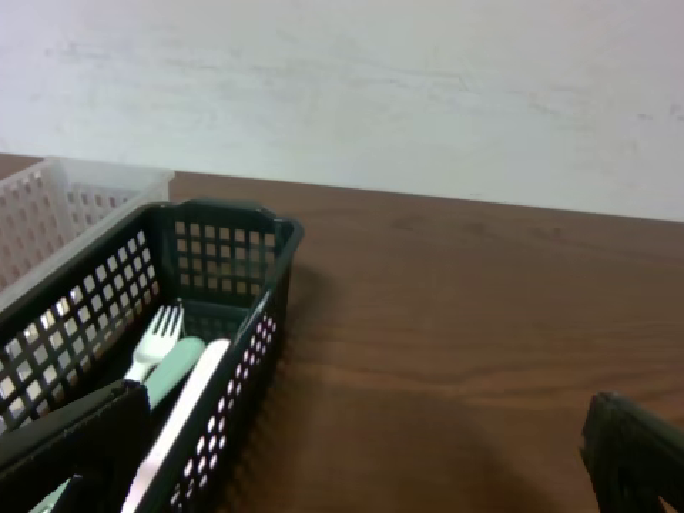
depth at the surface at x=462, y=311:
404 mm
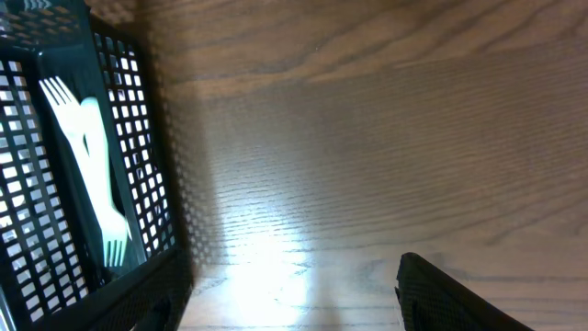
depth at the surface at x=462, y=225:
283 mm
